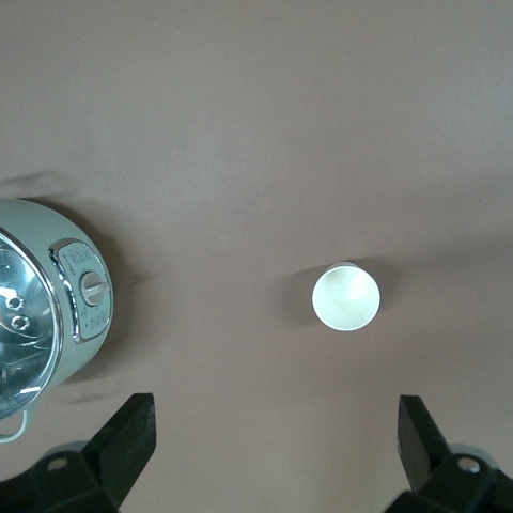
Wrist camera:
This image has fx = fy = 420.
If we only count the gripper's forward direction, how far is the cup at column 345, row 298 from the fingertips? 0.373 metres
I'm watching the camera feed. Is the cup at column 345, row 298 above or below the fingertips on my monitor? above
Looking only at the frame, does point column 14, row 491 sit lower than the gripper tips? yes
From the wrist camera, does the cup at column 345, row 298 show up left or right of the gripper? right
